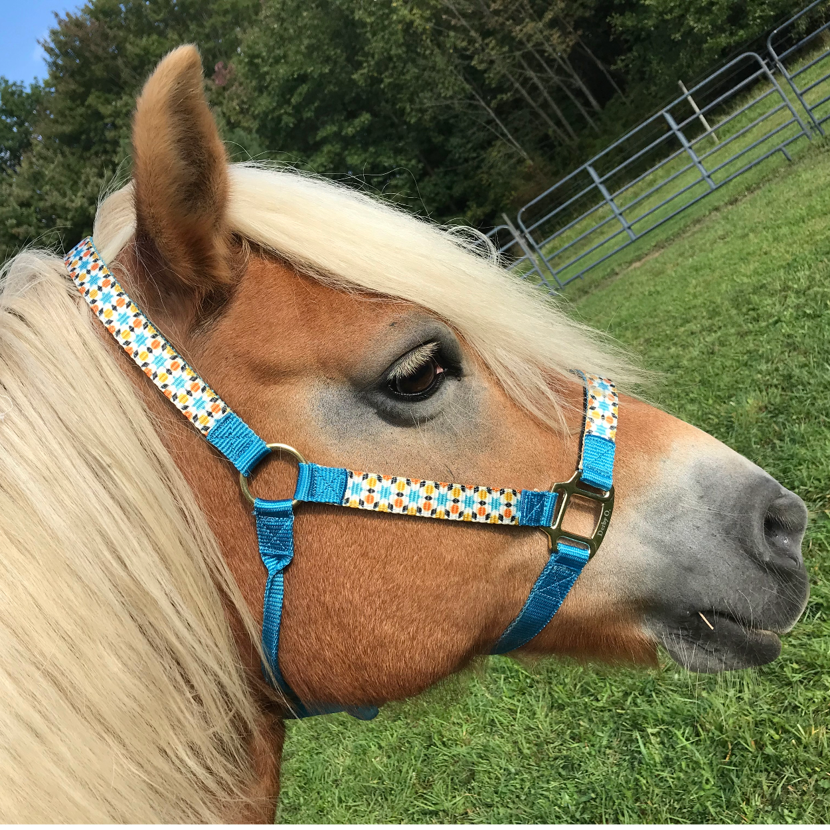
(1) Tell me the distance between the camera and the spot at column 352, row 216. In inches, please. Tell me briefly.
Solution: 22 inches.
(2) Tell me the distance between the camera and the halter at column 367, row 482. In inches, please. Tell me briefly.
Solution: 20 inches.
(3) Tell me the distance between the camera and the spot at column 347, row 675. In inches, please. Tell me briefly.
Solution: 21 inches.
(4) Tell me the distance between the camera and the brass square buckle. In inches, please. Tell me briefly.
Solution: 21 inches.
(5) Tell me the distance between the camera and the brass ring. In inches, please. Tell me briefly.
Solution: 20 inches.
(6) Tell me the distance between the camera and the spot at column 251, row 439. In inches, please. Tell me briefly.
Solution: 20 inches.
